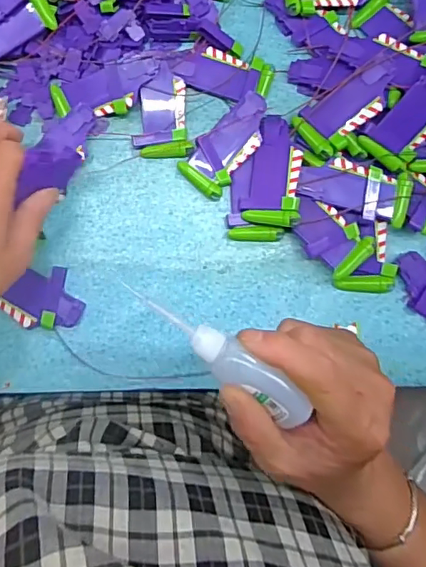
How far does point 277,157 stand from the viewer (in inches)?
15.67

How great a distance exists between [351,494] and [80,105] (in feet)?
1.048

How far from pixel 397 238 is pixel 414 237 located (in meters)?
0.013

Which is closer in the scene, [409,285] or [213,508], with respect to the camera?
[213,508]

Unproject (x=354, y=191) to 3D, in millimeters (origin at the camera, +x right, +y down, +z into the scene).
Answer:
(109, -75, 397)

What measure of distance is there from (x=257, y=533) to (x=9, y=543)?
0.122 m

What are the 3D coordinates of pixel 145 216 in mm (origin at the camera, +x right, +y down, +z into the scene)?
(-55, -58, 409)

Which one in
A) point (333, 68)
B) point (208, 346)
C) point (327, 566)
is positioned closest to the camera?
point (208, 346)

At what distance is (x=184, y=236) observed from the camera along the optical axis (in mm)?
412

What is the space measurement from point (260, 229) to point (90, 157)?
0.151m

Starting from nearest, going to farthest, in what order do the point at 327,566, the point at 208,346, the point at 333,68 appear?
the point at 208,346
the point at 327,566
the point at 333,68

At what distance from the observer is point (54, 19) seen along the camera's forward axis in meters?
0.362

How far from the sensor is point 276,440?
0.281 meters

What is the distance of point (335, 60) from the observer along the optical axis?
1.282ft

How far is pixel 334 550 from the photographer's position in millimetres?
315

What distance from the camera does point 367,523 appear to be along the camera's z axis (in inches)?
14.00

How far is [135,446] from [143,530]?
9.2 centimetres

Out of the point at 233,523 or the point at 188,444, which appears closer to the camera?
the point at 233,523

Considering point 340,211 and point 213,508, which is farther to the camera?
point 340,211

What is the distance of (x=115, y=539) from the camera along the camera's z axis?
0.284 meters

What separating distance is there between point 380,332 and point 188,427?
16.3cm

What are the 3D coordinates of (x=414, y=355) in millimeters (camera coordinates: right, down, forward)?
(152, 45, 427)

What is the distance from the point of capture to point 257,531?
30.4cm
